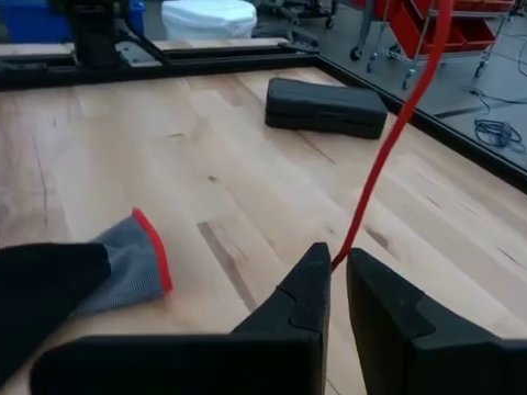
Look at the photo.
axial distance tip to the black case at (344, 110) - 366 mm.
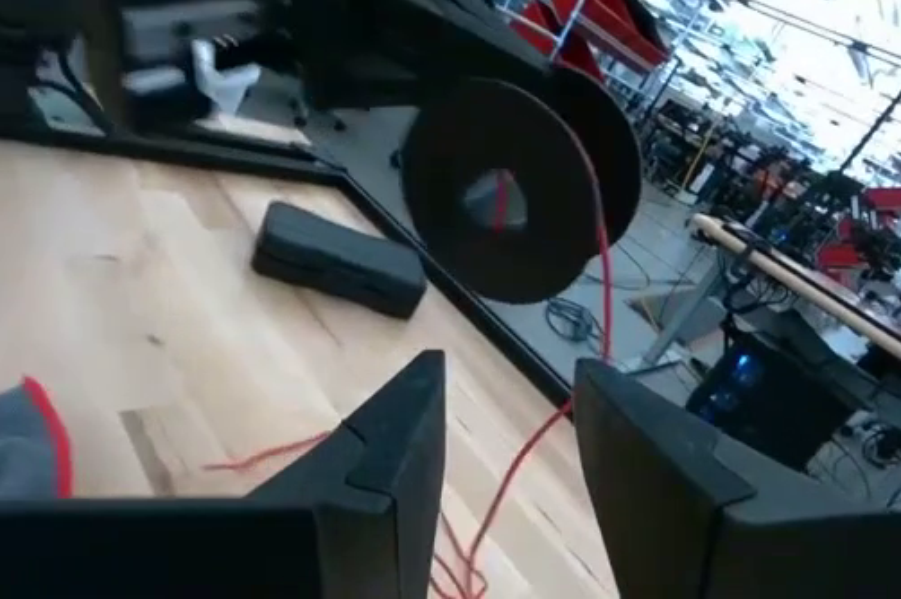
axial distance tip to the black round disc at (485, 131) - 65 mm.
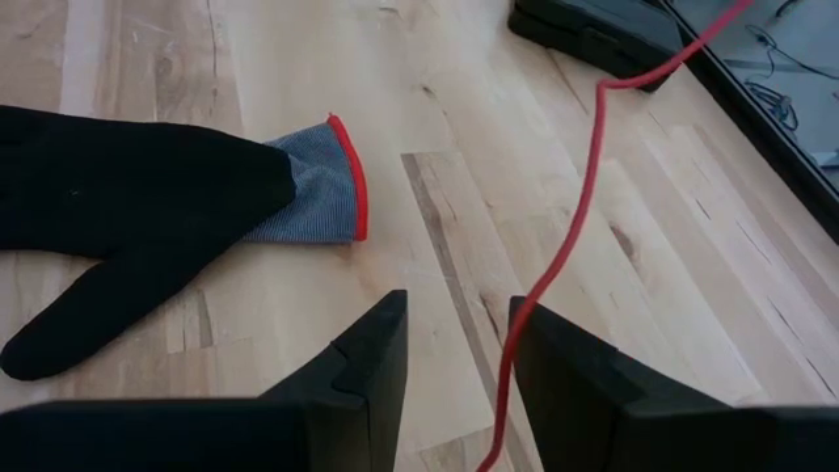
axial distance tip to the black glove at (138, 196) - 94 mm.
